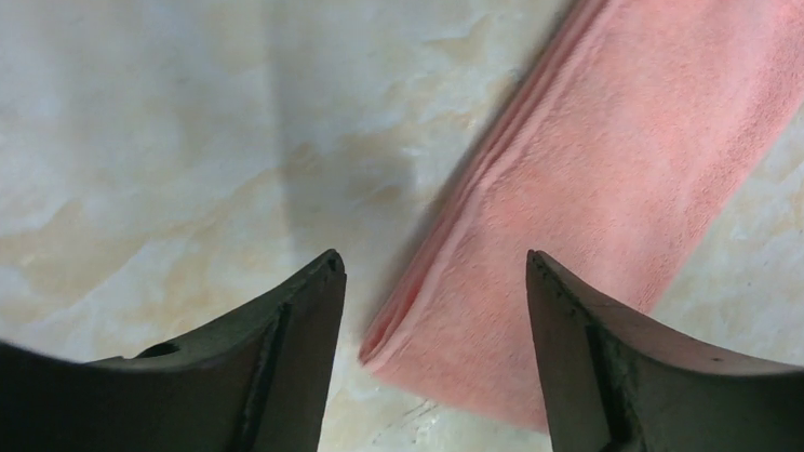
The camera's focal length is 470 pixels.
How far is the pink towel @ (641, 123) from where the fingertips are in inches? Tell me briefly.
The pink towel @ (641, 123) lies roughly 4.9 in from the fingertips.
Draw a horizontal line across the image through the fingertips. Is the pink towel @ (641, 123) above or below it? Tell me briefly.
In the image, the pink towel @ (641, 123) is above the fingertips.
